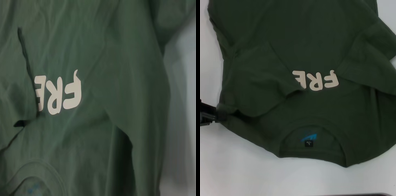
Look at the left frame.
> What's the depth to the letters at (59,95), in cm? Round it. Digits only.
33
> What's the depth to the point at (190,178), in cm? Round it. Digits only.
21
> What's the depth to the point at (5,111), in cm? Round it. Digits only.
42
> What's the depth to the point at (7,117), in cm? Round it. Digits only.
41
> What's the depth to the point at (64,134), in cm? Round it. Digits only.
31
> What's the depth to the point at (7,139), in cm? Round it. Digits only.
41
